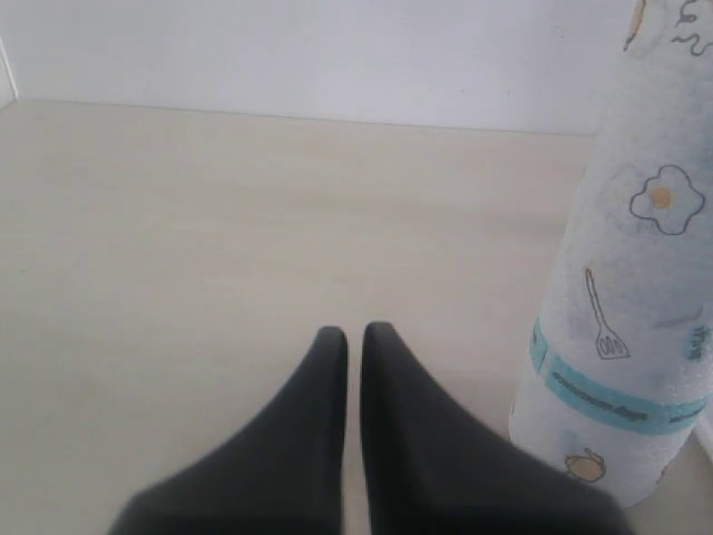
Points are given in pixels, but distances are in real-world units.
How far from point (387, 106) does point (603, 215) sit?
476 millimetres

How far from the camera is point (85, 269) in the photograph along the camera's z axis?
42.2cm

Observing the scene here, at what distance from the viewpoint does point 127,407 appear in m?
0.318

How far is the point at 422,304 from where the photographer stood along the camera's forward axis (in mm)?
401

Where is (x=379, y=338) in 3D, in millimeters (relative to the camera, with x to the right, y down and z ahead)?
(5, 19, 107)

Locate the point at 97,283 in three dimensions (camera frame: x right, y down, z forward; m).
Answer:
(-0.190, 0.030, 0.408)

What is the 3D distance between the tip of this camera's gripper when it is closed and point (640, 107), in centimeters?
14.5

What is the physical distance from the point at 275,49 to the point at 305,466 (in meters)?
0.625

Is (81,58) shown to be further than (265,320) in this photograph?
Yes

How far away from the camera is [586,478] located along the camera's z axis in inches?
10.65

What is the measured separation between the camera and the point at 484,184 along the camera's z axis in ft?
1.825

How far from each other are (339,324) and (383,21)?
1.231ft

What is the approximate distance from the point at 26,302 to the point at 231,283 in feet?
0.460

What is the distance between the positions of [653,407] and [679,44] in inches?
5.75

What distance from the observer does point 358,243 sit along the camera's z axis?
0.463 metres

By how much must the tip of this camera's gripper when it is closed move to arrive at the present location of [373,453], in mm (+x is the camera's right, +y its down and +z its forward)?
(2, 5, -22)

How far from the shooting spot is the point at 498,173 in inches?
22.76

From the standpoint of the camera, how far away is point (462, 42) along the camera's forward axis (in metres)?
0.611

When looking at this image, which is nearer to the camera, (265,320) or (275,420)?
(275,420)

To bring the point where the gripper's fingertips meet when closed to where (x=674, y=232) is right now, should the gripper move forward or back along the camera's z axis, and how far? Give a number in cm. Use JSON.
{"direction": "forward", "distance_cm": 7.4}

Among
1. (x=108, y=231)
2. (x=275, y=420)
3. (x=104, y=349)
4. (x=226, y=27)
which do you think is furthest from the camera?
(x=226, y=27)

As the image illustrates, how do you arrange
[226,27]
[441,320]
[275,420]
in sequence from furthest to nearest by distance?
[226,27] > [441,320] > [275,420]

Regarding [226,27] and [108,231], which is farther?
[226,27]

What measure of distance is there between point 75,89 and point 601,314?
0.672 metres

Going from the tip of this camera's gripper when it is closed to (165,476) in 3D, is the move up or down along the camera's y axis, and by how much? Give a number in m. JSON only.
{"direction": "down", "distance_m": 0.088}

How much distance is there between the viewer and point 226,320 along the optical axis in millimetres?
380

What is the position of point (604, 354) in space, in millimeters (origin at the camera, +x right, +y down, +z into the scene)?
(105, 47, 231)
